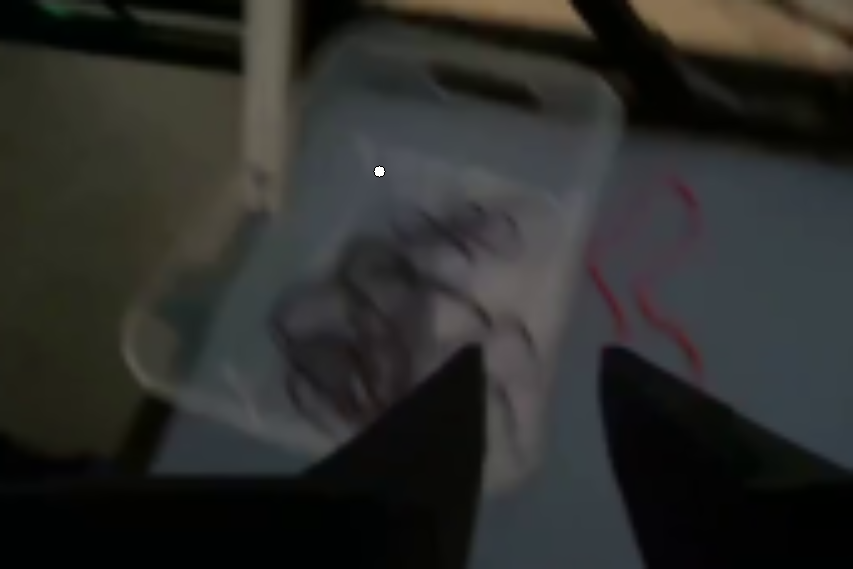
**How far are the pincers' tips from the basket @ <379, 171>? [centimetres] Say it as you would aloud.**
twenty-three centimetres

